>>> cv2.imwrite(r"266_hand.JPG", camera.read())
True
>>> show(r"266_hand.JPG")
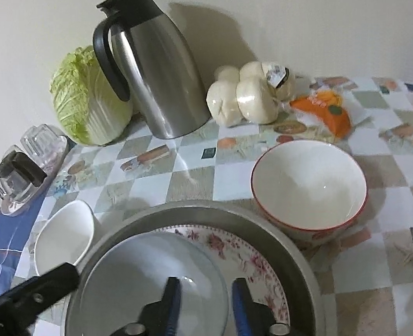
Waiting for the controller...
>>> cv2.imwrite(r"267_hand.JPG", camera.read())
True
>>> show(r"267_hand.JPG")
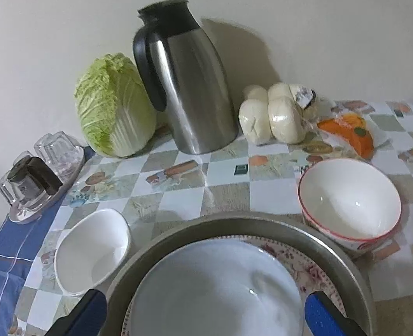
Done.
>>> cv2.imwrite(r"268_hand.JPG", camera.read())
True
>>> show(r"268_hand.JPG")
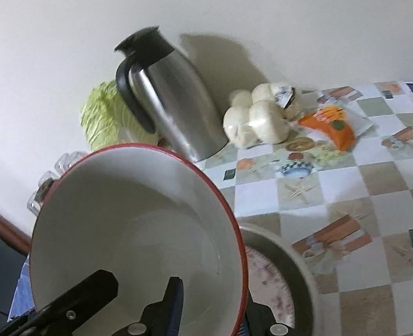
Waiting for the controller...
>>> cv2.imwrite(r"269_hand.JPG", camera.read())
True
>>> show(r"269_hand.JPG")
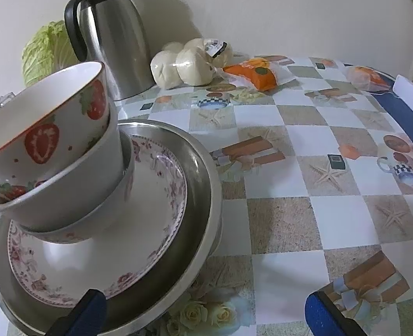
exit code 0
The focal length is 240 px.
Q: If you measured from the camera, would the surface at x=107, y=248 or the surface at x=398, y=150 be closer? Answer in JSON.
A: {"value": "surface at x=107, y=248"}
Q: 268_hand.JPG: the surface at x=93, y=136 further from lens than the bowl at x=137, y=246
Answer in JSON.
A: {"value": true}
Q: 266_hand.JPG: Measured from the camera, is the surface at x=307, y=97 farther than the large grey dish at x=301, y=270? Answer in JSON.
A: {"value": true}
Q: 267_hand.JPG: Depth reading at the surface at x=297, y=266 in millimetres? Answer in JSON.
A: {"value_mm": 180}
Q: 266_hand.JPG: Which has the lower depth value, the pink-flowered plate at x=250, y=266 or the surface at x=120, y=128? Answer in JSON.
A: {"value": "pink-flowered plate at x=250, y=266"}
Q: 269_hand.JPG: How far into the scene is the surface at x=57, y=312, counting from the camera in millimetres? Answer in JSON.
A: {"value_mm": 117}
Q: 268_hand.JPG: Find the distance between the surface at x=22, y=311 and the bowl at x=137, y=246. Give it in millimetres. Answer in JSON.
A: {"value_mm": 583}
